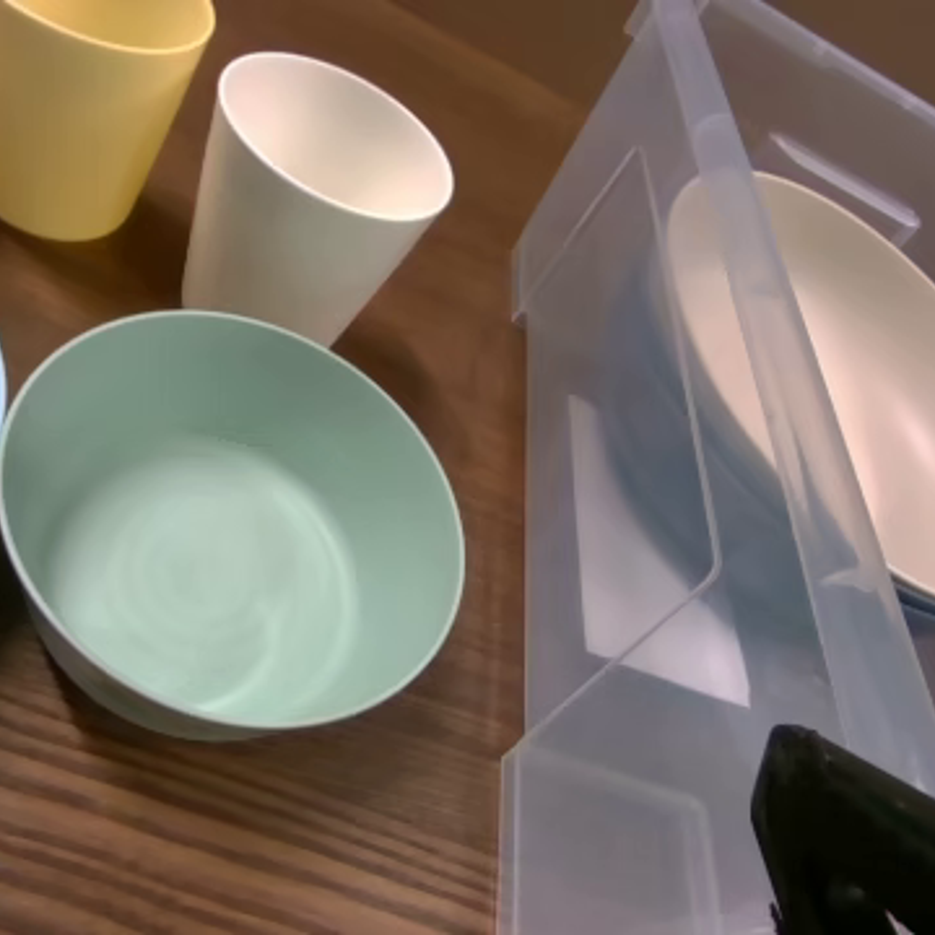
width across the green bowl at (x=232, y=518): 11.4 centimetres
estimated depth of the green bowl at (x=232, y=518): 25.3 centimetres
